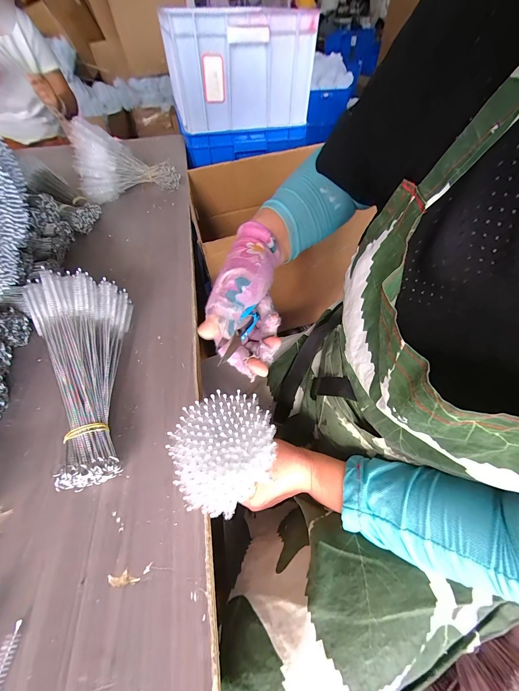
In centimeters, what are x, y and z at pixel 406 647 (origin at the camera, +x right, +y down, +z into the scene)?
(11.8, 24.3, 21.6)

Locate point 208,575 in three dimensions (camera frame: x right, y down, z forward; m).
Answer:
(-0.041, 0.187, 0.218)

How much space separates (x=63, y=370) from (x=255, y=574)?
0.28 meters

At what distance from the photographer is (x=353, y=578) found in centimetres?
23.7

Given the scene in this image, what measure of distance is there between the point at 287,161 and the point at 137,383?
0.74 metres

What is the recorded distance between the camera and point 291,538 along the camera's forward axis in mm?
283

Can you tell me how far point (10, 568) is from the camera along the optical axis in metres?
0.22

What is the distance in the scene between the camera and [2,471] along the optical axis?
0.27 meters

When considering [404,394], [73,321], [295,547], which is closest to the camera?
[404,394]

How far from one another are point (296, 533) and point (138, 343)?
0.30 metres

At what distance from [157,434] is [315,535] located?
0.622 feet

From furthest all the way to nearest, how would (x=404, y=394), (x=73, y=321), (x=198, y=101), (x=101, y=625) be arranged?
1. (x=198, y=101)
2. (x=73, y=321)
3. (x=101, y=625)
4. (x=404, y=394)

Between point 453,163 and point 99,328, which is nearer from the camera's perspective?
point 453,163

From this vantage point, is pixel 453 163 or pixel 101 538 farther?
pixel 101 538

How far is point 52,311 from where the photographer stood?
29.9cm

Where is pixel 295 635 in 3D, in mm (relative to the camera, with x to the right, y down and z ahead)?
(28, 226, 209)

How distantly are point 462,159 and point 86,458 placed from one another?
0.35 meters

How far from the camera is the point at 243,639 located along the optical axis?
0.718 feet

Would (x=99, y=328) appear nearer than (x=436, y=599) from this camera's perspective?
No

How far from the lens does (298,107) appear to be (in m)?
0.79

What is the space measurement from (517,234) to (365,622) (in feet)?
0.98

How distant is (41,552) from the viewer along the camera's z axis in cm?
22.7

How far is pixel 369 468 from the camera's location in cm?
27.8
